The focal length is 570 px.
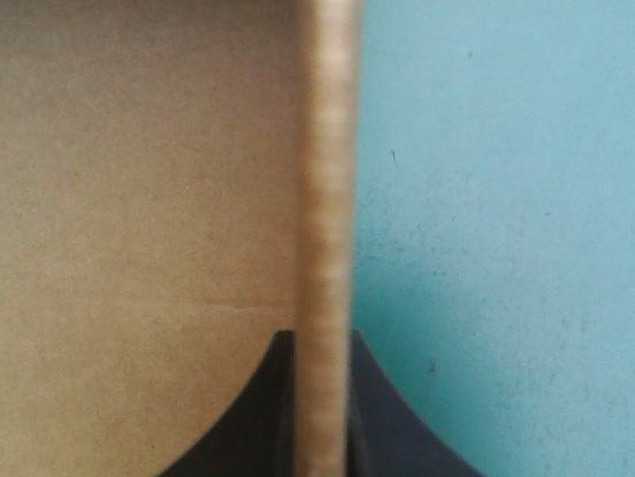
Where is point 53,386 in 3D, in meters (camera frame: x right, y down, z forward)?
(-0.078, 0.044, 0.171)

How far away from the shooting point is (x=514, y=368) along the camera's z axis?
0.343 meters

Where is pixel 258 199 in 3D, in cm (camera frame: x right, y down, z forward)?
(-1.6, -1.1, 15.6)

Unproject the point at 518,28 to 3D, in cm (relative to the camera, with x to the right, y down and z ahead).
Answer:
(13.6, -14.2, 38.5)

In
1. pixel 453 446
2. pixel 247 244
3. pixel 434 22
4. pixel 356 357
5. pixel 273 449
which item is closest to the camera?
pixel 273 449

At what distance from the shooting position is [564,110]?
1.203 feet

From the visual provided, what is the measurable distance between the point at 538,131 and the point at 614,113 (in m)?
0.045

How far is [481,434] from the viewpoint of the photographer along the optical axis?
339mm

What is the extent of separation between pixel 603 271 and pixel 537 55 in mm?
147

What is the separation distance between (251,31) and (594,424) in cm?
29.5

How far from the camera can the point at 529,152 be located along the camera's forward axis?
0.367 metres

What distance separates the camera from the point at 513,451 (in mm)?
334

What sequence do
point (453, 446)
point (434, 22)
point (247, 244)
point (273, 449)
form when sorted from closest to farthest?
1. point (273, 449)
2. point (247, 244)
3. point (453, 446)
4. point (434, 22)

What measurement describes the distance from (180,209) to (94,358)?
52mm

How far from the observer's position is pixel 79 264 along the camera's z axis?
6.43 inches

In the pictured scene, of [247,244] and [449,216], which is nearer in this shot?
[247,244]

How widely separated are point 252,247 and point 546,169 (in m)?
0.264

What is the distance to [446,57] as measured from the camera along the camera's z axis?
1.289ft

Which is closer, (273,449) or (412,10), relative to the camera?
(273,449)

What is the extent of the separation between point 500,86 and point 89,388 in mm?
318

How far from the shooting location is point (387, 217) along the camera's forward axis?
0.381 meters

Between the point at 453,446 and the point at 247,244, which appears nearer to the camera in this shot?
the point at 247,244

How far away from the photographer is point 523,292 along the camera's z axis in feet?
1.149
